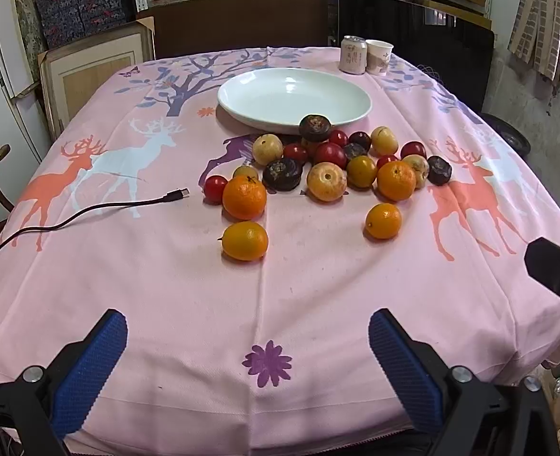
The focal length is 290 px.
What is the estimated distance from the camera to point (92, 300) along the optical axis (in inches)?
8.76

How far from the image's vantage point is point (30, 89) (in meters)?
0.969

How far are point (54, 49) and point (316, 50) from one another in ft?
4.277

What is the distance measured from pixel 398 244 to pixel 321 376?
157 millimetres

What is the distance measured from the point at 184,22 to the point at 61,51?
65.8 cm

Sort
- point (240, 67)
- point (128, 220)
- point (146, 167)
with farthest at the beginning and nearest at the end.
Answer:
point (240, 67)
point (146, 167)
point (128, 220)

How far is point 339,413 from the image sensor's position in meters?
0.176

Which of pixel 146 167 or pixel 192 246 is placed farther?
pixel 146 167

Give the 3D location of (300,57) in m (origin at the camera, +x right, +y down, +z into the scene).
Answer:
(0.067, -0.457, 0.697)

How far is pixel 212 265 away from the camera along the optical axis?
10.32 inches

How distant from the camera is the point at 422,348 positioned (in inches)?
3.24

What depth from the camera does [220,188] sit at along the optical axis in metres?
0.304

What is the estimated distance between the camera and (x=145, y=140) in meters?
0.402

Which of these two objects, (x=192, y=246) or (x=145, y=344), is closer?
(x=145, y=344)

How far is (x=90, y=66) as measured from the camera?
1.040 meters

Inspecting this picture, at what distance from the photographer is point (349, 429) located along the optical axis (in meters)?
0.171

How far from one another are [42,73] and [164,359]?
1.620 metres

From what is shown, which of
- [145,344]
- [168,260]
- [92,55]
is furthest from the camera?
[92,55]

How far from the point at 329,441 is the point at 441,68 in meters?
1.684

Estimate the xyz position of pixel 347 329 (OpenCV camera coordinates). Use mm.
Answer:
(54, 79, 217)

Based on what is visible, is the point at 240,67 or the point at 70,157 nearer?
the point at 70,157

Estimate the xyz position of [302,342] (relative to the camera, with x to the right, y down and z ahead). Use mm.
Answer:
(18, 85, 209)

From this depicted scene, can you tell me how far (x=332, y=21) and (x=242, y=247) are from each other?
137.8 centimetres
